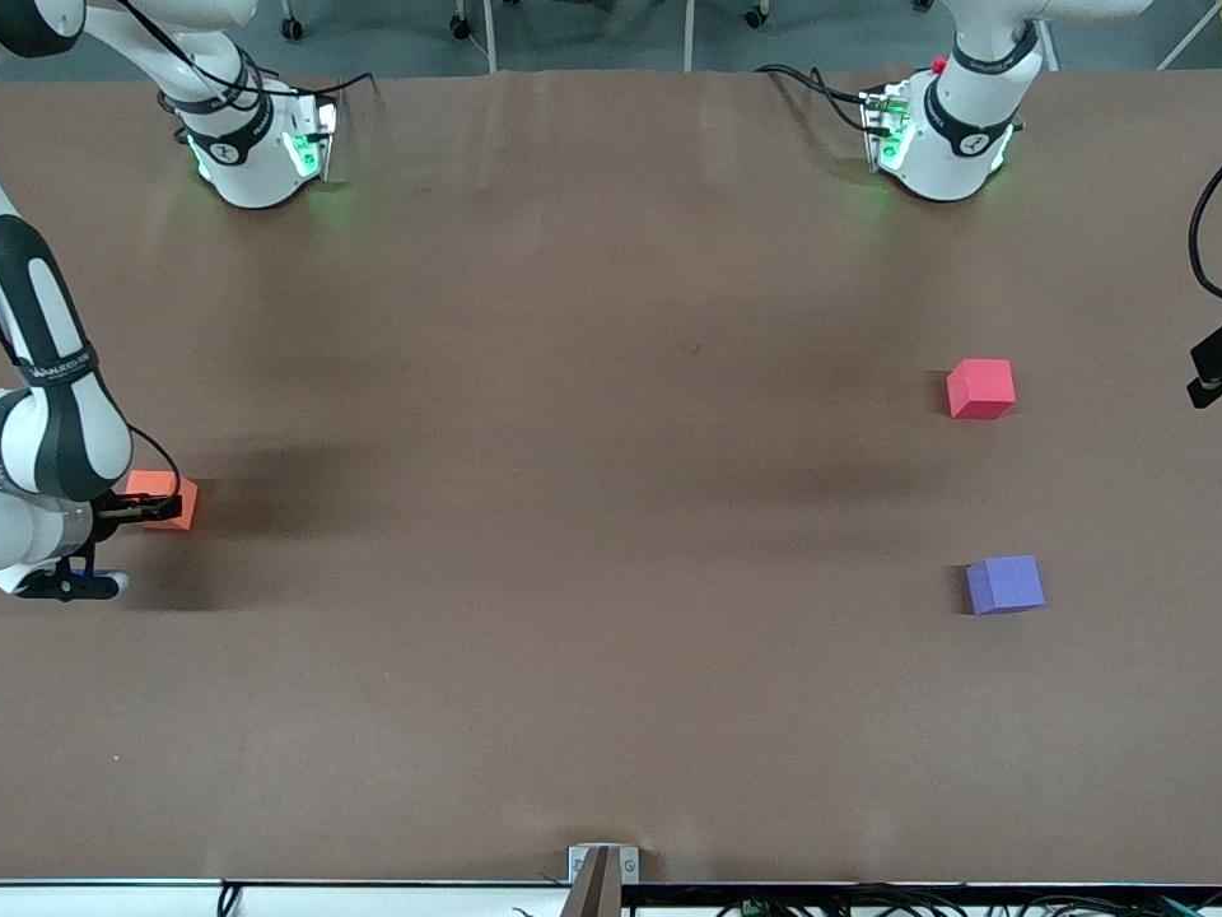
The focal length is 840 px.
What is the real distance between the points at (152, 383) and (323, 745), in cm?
57.3
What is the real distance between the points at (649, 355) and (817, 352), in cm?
23.7
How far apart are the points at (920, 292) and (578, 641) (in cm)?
70.2
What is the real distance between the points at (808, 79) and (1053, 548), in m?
0.814
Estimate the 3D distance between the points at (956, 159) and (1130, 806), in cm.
87.4
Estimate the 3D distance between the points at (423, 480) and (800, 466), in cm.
50.8
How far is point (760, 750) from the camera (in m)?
1.001
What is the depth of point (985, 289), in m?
1.219
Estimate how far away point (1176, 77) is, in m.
1.363
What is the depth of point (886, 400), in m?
1.160
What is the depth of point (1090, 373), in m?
1.170
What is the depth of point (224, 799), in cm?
99.4
